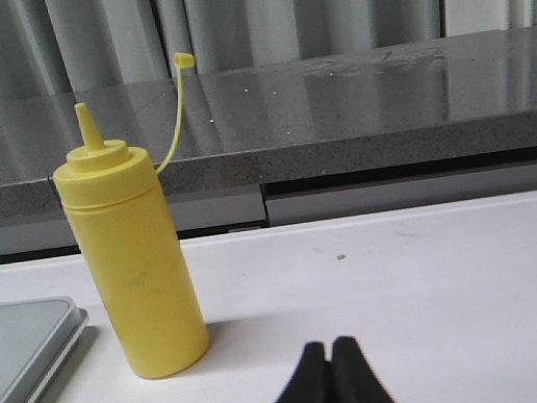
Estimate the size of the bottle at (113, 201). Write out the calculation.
Actual span ≈ 19.9 cm
Endpoints: (79, 103), (174, 372)
Span in pixels = sqrt((174 - 79)^2 + (372 - 103)^2) = 285 px
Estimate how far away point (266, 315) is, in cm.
44.6
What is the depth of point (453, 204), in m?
0.582
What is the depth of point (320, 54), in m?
1.135
